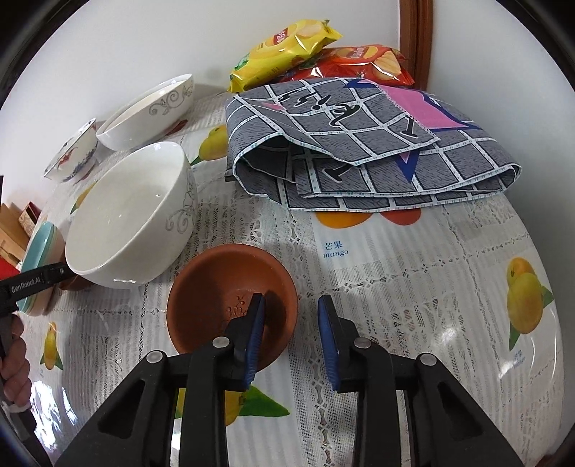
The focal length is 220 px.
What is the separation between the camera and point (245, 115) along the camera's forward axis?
13.6 cm

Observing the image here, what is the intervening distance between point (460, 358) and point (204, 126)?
37.5 centimetres

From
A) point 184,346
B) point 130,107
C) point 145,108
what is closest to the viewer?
point 184,346

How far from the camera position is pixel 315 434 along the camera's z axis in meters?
0.087

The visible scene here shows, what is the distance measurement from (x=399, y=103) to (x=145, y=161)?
0.813ft

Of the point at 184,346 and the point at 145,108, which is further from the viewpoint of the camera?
the point at 145,108

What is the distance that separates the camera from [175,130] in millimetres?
282

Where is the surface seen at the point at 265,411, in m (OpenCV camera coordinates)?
(-0.015, 0.092, 0.097)

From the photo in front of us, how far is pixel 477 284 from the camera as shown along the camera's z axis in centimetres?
11.4

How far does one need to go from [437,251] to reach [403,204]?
0.138 ft

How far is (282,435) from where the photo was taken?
8.8cm

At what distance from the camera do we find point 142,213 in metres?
0.165

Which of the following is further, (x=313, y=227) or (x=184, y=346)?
(x=313, y=227)

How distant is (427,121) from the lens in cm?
15.9

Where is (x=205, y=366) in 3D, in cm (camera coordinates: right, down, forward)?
(-2.8, 4.0, 6.1)

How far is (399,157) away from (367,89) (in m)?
0.098

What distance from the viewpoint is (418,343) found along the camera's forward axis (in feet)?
0.344

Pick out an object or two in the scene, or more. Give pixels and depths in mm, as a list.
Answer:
- white bowl (129, 216): 161 mm
- folded grey checked cloth (359, 143): 155 mm
